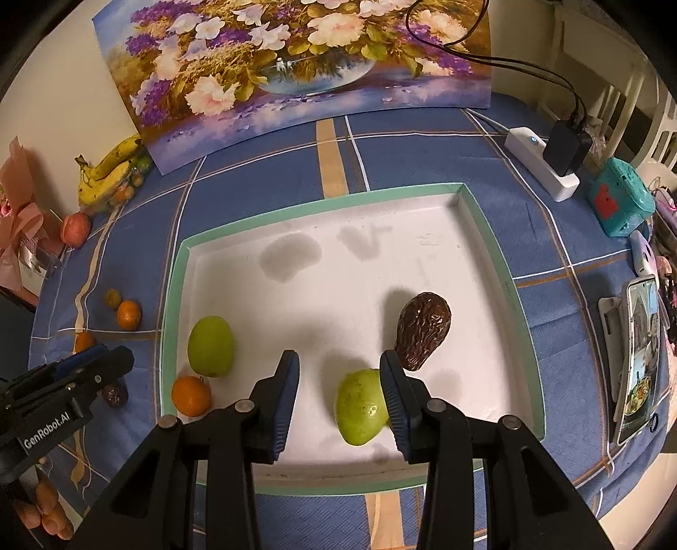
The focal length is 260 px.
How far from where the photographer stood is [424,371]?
7.13 inches

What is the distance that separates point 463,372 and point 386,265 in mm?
109

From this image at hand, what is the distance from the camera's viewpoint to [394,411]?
0.09 meters

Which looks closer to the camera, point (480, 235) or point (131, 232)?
point (480, 235)

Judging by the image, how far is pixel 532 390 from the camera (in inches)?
5.57

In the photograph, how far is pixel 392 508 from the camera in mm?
142

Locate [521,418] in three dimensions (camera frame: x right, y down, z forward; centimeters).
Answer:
(14.5, 10.1, 14.8)

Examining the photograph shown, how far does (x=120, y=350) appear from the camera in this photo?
130 millimetres

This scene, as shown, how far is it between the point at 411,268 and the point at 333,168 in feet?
0.49

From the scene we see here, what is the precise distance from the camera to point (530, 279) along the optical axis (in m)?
0.19

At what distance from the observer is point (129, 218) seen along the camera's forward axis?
33.1 centimetres

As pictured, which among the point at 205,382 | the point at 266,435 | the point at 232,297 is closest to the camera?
the point at 266,435

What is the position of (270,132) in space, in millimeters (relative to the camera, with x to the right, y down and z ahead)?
(-104, -248, 343)

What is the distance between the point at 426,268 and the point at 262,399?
0.579 ft

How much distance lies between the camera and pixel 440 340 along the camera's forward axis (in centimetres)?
16.7

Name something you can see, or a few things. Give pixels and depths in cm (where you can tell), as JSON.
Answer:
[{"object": "wrinkled brown fruit", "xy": [423, 332], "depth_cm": 16.5}, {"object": "green pear-shaped fruit", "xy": [360, 406], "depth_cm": 14.5}, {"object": "orange", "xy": [191, 396], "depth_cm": 17.3}, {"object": "teal toy", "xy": [618, 203]}, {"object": "phone", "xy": [639, 360]}, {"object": "round green fruit", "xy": [210, 346], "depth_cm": 17.9}]

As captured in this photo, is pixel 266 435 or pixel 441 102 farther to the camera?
pixel 441 102

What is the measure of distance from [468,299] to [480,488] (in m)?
0.16
